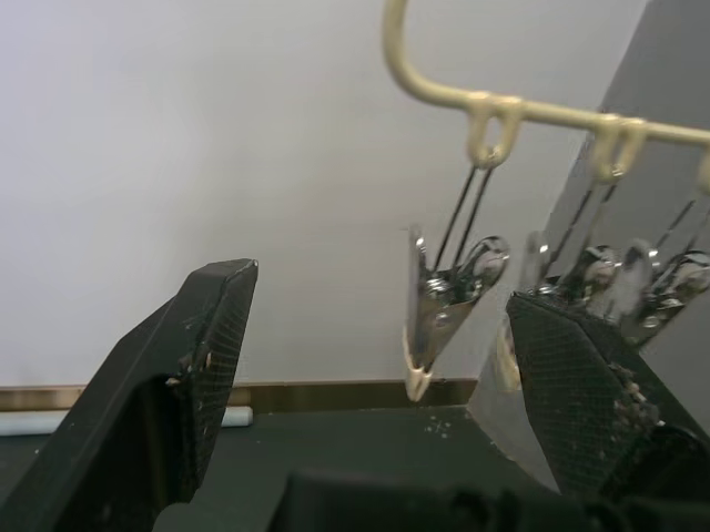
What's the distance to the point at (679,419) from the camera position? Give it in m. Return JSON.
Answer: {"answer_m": 0.06}
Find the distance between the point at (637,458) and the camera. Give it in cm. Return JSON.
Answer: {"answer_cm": 6}
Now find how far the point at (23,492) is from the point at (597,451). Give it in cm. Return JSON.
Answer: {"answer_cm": 8}
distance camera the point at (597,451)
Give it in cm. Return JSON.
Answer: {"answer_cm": 7}
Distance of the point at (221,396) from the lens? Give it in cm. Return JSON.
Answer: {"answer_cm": 8}
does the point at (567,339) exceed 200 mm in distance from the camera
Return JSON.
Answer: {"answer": false}
